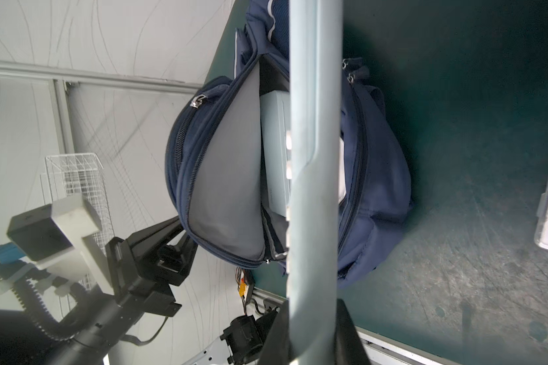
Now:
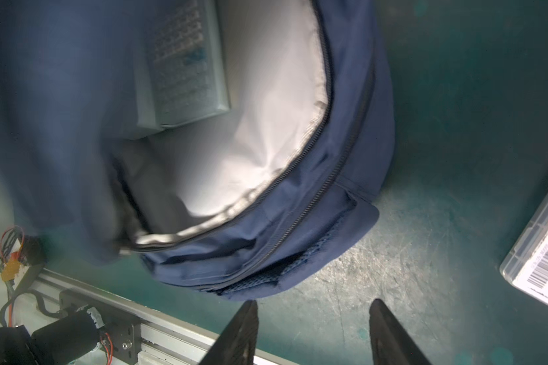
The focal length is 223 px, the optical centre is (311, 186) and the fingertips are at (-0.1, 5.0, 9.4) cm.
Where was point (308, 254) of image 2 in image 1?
[358, 258]
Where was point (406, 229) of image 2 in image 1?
[445, 218]
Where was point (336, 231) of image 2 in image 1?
[369, 241]
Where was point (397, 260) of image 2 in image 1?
[447, 245]
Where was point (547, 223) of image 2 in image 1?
out of view
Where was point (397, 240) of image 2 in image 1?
[441, 228]
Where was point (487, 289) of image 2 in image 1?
[530, 258]
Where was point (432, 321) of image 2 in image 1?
[494, 294]
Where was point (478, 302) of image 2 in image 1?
[529, 271]
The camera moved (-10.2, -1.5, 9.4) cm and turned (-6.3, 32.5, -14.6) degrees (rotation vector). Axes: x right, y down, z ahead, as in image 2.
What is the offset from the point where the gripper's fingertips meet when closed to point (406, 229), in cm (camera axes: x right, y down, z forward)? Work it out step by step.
In image 1: (445, 218)
Lens distortion: small
Without the rotation = (445, 218) rotated by (6.3, -32.5, 14.6) degrees = (298, 203)
Shift in x = 298 - 406 = -108 px
Pixels from centre = 298 - 311 = -13 px
Depth = (focal length × move right - pixels from centre × move ahead) / shift = (223 × (-10.2) - (-13) × 9.4) / (-108) = (-2274.6 - (-122.2)) / (-108) = -2152.4 / (-108) = 19.9 cm
Right of the camera ≈ 8.5 cm
Down from the camera ≈ 3.6 cm
From the fingertips = (right, down, depth) - fingertips = (8.5, 3.6, 19.9) - (-0.1, 5.0, 9.4) = (8.6, -1.4, 10.5) cm
Would closing now pinch that exact spot? no
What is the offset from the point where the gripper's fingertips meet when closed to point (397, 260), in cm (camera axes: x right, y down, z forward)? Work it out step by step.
In image 1: (447, 245)
Lens distortion: small
Without the rotation = (447, 245) rotated by (6.3, -32.5, 14.6) degrees = (294, 226)
Shift in x = 294 - 397 = -103 px
Pixels from centre = 294 - 311 = -17 px
Depth = (focal length × move right - pixels from centre × move ahead) / shift = (223 × (-10.2) - (-17) × 9.4) / (-103) = (-2274.6 - (-159.8)) / (-103) = -2114.8 / (-103) = 20.5 cm
Right of the camera ≈ 7.9 cm
Down from the camera ≈ 6.4 cm
From the fingertips = (right, down, depth) - fingertips = (7.9, 6.4, 20.5) - (-0.1, 5.0, 9.4) = (8.0, 1.4, 11.1) cm
Would closing now pinch that exact spot? no
